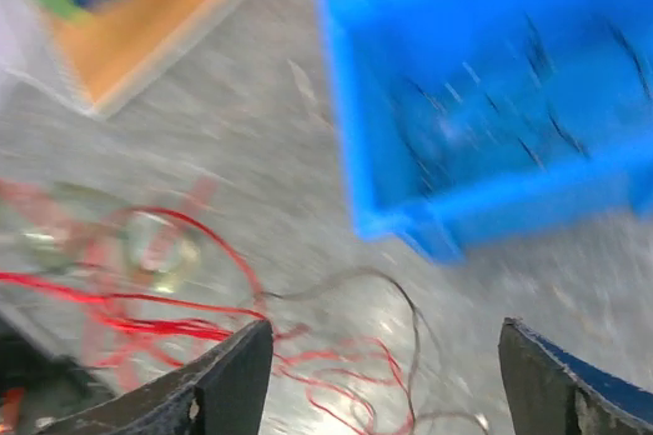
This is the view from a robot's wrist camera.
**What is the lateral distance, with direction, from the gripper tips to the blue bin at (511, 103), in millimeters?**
right 96

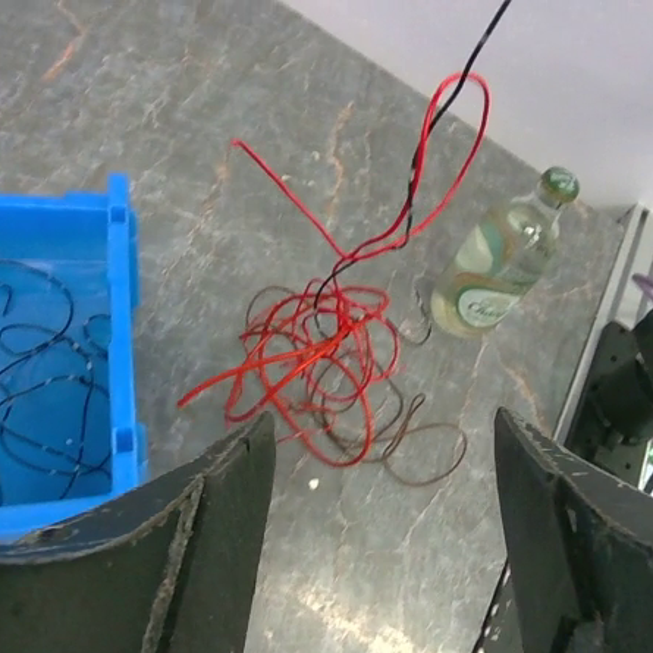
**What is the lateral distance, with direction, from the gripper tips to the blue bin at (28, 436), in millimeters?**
left 220

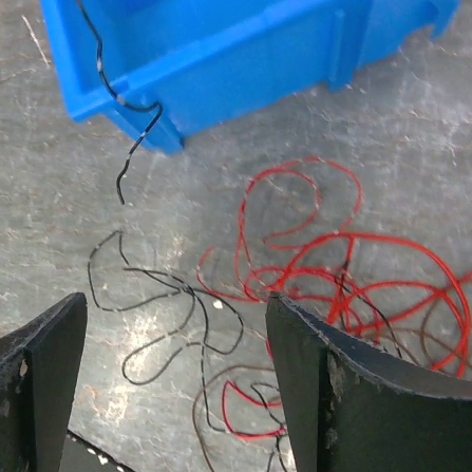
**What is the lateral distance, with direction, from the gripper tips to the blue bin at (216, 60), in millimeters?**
right 25

